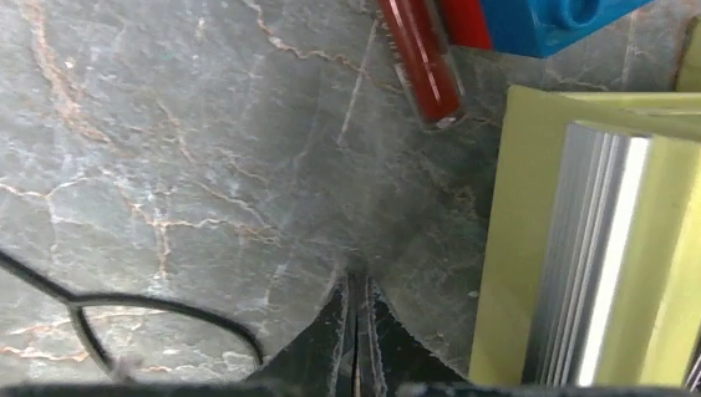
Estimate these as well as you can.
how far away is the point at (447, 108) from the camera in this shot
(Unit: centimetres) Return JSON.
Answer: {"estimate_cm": 13.1}
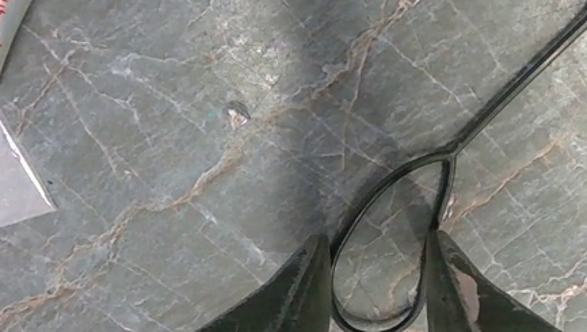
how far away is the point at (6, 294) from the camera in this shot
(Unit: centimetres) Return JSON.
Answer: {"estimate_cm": 17.1}
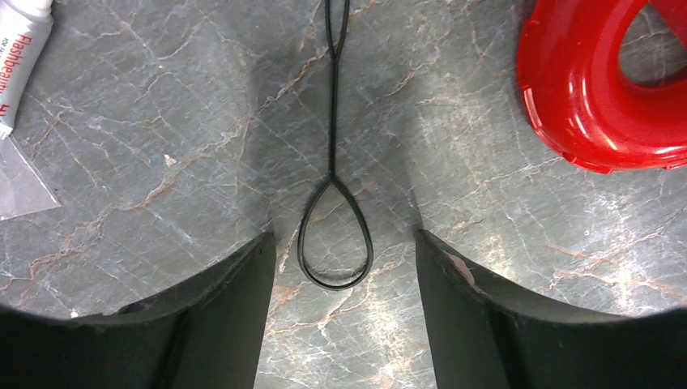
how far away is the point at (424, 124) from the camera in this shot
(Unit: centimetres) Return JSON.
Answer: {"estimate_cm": 12.8}
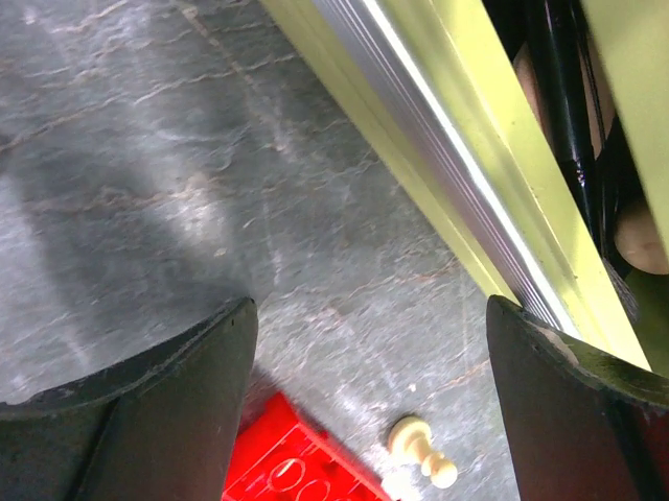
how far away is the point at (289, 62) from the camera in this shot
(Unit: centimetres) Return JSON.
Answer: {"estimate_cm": 14.2}
